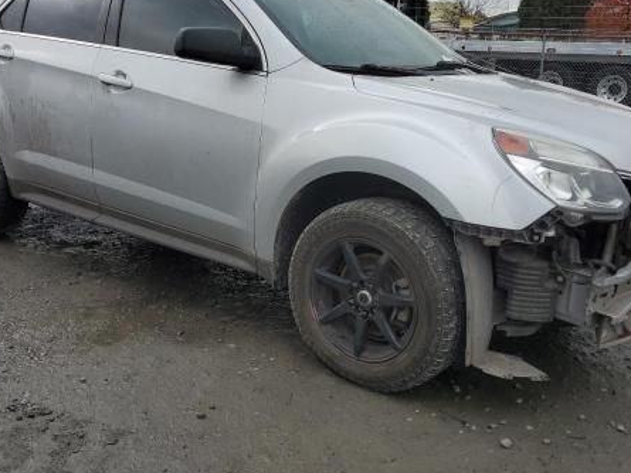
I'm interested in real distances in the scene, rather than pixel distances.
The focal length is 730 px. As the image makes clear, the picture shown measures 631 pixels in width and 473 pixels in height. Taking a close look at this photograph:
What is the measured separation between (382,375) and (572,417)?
81 cm

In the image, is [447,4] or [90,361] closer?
[90,361]

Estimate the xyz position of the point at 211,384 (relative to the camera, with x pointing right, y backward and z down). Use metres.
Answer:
(-0.45, -3.19, 0.64)

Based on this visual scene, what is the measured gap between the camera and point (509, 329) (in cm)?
296

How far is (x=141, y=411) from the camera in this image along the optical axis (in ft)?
9.63

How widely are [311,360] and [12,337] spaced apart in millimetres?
1459

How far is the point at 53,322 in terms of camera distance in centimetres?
375

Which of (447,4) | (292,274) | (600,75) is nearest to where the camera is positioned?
(292,274)

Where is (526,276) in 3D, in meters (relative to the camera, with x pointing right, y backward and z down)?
(0.80, -2.78, 0.15)

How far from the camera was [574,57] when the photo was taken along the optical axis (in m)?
16.2

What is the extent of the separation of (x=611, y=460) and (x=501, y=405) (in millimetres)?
492

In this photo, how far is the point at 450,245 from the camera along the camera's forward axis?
288 centimetres

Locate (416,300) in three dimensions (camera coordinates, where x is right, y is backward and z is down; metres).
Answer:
(0.40, -2.92, 0.25)

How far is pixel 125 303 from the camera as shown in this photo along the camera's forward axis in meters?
4.03

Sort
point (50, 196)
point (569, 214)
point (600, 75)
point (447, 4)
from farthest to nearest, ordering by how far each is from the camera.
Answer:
point (447, 4), point (600, 75), point (50, 196), point (569, 214)

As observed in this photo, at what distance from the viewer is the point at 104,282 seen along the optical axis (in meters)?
4.35

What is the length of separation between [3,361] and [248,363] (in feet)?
3.63

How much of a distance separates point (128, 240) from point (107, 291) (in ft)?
3.35

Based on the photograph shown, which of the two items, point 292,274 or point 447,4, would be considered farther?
point 447,4

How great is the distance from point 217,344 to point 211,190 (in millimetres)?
760

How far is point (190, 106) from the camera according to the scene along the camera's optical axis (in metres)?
3.46

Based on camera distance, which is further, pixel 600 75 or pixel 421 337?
pixel 600 75

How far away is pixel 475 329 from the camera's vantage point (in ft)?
9.34
